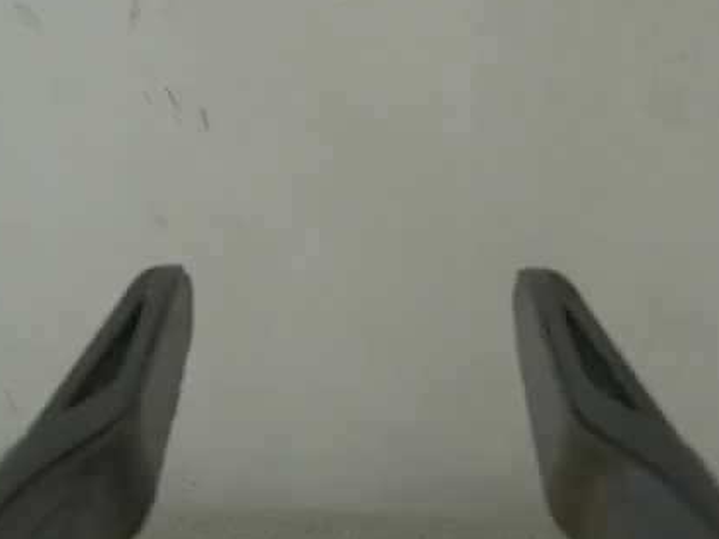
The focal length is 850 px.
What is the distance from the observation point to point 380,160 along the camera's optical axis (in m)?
0.471

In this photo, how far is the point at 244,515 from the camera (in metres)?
0.461

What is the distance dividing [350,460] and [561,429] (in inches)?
19.15

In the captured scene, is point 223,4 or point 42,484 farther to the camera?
point 223,4

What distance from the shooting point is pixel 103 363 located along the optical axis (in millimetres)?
92

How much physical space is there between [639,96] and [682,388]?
0.607 ft

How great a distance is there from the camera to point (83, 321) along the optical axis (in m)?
0.533

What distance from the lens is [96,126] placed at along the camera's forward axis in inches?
18.73

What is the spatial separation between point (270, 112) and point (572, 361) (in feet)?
1.285

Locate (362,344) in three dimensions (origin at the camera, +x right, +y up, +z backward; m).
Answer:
(0.001, -0.045, -0.524)

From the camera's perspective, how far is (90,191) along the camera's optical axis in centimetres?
49.4

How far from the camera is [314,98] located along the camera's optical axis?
1.506ft

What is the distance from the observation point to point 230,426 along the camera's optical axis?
556mm

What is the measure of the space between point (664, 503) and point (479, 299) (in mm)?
431

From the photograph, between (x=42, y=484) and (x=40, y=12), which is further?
(x=40, y=12)

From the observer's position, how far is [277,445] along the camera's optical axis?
0.560m

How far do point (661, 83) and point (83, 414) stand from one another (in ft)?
1.366

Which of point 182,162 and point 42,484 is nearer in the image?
point 42,484

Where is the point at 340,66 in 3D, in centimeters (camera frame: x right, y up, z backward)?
(-1.1, 11.0, -45.0)

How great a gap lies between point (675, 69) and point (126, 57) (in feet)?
0.967

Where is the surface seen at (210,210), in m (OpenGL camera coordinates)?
(-0.088, 0.035, -0.493)
